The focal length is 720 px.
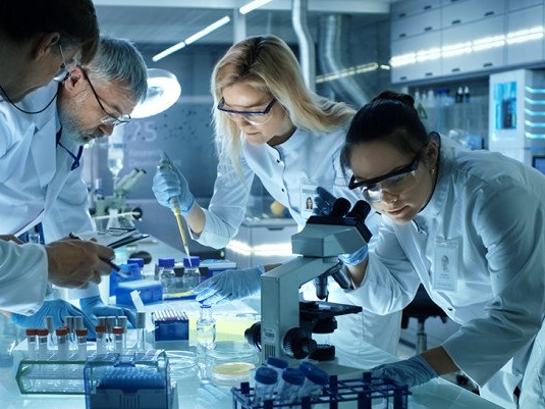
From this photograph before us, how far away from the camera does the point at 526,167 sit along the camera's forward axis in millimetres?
1814

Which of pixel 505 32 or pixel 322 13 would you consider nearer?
pixel 505 32

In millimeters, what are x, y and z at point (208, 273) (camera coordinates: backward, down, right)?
(-2982, 287, -266)

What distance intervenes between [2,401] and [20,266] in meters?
0.38

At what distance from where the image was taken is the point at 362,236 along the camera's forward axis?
5.38 feet

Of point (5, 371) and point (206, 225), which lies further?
point (206, 225)

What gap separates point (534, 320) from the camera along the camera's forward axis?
1.63 meters

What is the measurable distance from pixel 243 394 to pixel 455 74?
16.1 feet

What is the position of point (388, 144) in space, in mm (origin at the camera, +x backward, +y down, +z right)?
(-1708, -141, 271)

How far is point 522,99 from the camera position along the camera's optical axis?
5.16 m

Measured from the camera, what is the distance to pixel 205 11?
6.65 meters

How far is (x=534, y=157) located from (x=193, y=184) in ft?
11.1

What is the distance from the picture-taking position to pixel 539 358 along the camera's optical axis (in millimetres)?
1867

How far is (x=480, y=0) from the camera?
18.0 ft

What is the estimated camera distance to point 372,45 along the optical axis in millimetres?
6880

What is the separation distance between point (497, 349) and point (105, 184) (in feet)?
18.7

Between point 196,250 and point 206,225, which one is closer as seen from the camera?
point 206,225

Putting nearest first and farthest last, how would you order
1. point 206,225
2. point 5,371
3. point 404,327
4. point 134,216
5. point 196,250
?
1. point 5,371
2. point 206,225
3. point 134,216
4. point 404,327
5. point 196,250

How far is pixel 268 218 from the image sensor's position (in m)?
6.33

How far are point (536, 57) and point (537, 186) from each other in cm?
353

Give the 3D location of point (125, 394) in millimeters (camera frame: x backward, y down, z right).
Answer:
(-1378, 366, -283)

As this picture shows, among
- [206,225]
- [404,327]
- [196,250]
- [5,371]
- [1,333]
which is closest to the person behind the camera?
[5,371]

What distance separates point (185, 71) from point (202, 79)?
0.18 meters
